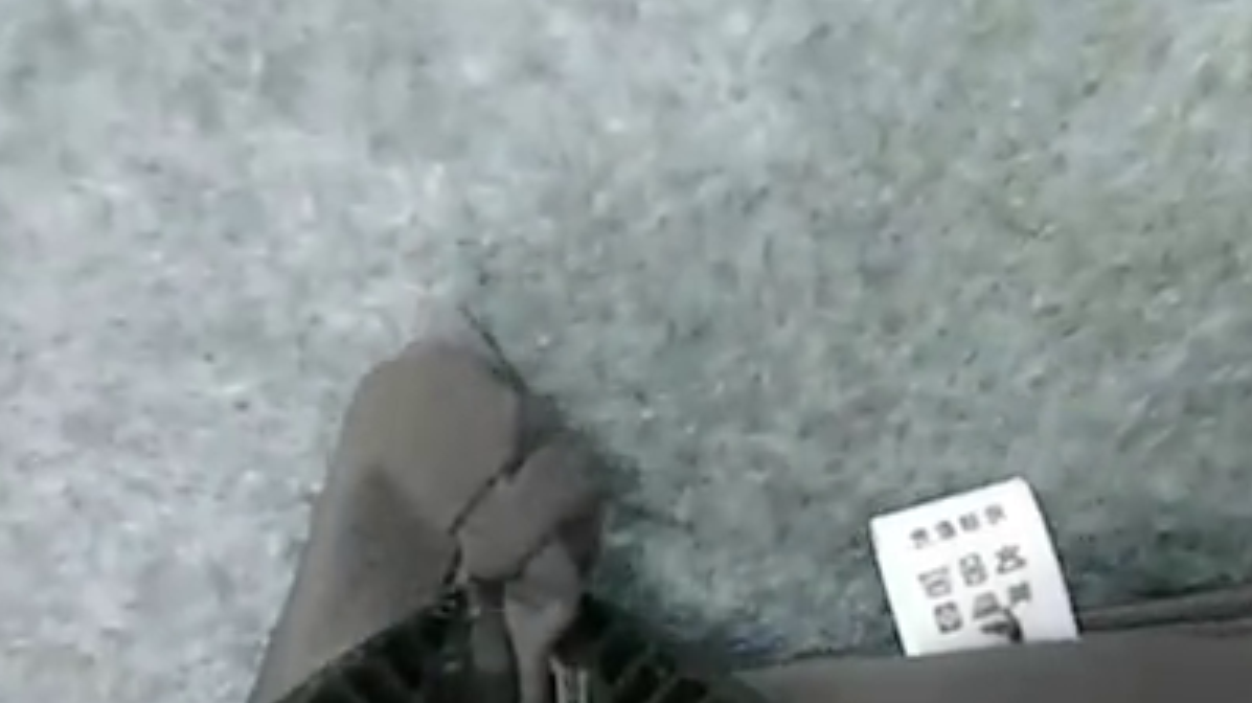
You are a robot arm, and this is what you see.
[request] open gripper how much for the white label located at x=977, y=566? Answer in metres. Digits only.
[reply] 0.016
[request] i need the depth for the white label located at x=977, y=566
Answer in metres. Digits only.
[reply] 0.127
